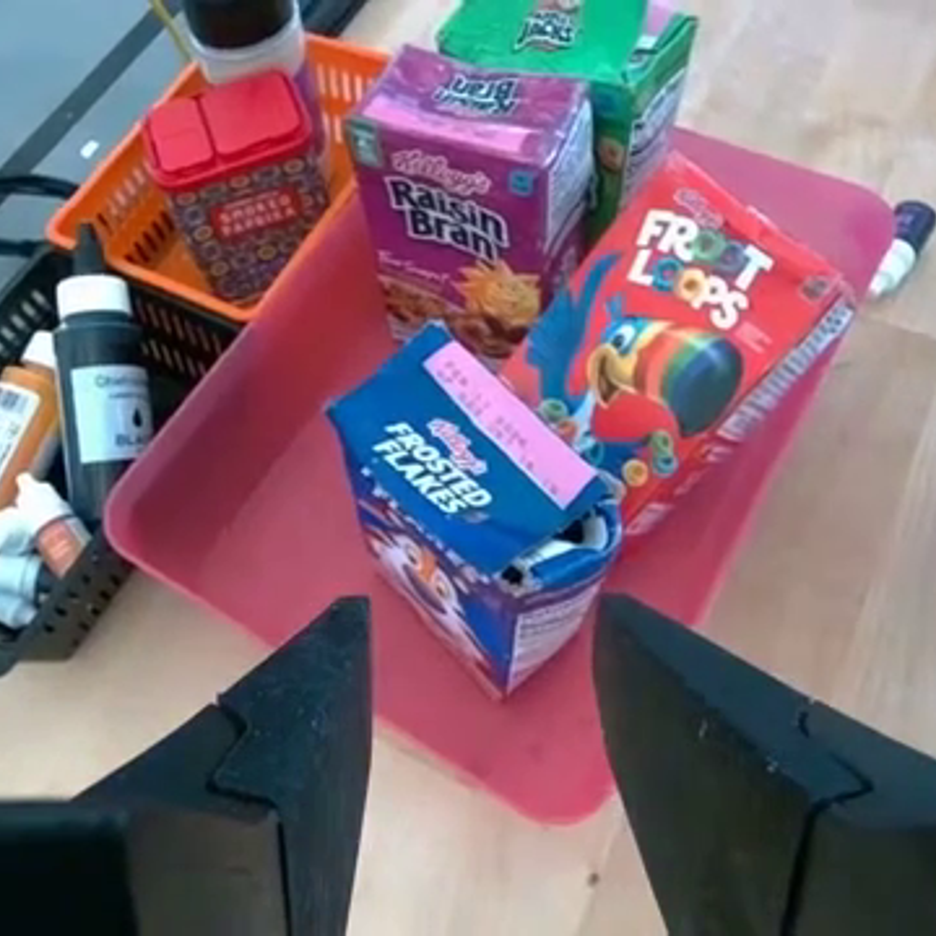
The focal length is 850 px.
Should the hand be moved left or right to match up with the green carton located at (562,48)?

right

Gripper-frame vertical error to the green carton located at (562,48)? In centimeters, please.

9.4 up

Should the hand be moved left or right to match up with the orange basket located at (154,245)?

left

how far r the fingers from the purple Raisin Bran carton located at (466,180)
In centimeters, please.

19.5

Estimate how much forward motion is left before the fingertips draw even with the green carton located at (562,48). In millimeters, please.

213

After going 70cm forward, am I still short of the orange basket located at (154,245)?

No

